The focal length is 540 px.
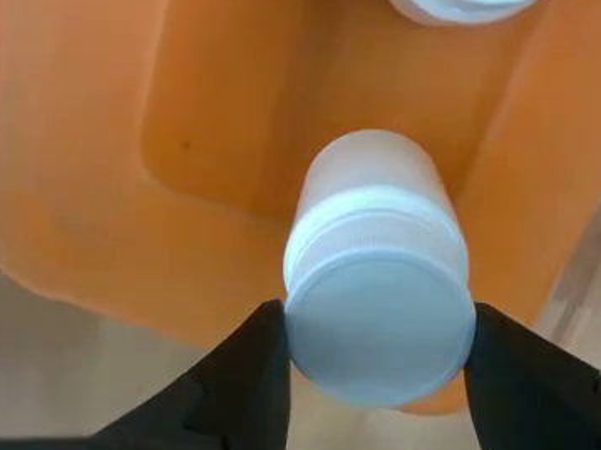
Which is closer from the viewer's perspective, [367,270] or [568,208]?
[367,270]

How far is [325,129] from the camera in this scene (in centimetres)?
17.8

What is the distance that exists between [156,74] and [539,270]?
0.131m

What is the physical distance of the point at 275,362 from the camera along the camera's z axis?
85 mm

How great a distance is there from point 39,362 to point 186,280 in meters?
0.110

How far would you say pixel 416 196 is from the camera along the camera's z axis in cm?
10.4

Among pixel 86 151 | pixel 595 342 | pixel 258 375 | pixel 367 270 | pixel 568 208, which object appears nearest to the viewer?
pixel 258 375

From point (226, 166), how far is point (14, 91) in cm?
7.2

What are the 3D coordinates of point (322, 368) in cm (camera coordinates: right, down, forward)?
(0.4, 2.7, 10.3)

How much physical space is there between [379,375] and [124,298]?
6.6 cm

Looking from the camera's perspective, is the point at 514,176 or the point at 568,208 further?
the point at 514,176

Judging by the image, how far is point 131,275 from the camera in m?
0.142

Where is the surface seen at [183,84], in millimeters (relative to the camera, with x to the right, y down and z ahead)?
(-38, -46, 179)

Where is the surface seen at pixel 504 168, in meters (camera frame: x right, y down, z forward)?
(0.066, -0.018, 0.172)

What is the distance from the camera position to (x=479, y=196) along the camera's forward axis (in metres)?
0.174

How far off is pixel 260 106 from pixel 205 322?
0.255 ft

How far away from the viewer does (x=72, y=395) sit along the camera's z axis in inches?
8.82

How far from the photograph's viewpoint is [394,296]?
96mm

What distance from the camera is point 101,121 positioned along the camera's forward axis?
0.177 m

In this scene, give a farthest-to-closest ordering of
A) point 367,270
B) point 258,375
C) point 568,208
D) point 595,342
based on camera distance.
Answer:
point 595,342 → point 568,208 → point 367,270 → point 258,375

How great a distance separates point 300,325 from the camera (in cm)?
10.0

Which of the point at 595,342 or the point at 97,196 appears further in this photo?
the point at 595,342

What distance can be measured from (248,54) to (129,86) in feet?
0.134
